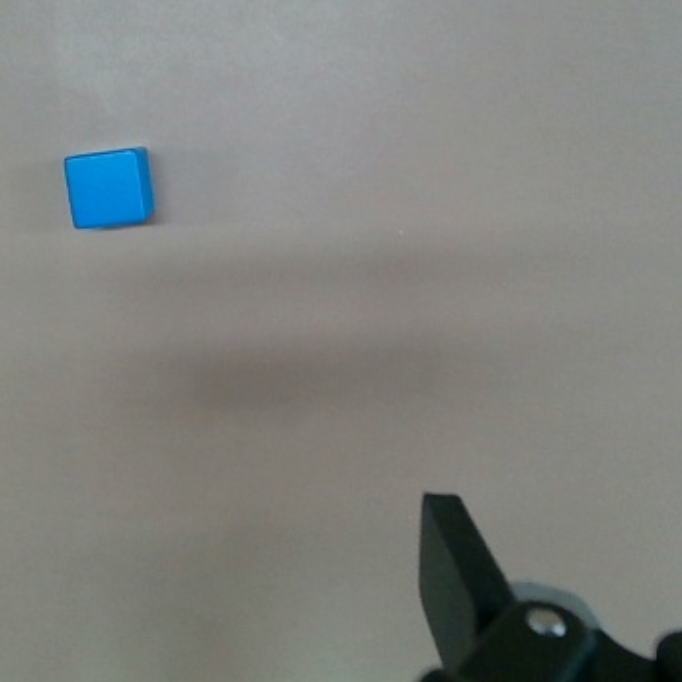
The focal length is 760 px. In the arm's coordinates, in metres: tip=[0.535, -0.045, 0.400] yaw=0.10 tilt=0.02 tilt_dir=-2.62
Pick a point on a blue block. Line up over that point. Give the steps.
Blue block: pixel (108, 182)
Going straight down, the gripper lands at: (245, 246)
Gap right in the picture: about -0.090 m
Gap up in the picture: about 0.052 m
Picture right, in the arm's axes = (cos(yaw), sin(yaw)) = (cos(0.10), sin(0.10)) = (0.995, 0.100)
Picture up, in the arm's axes = (-sin(yaw), cos(yaw)) = (-0.100, 0.995)
Move = gap right * picture right + gap up * picture up = -0.090 * (0.995, 0.100) + 0.052 * (-0.100, 0.995) = (-0.095, 0.043) m
New position = tip + move = (0.535, -0.045) + (-0.095, 0.043) = (0.440, -0.002) m
Length of the move = sqrt((-0.095)^2 + 0.043^2) = 0.104 m
Already lined up (within 0.02 m)? 0.104 >= 0.02, so no
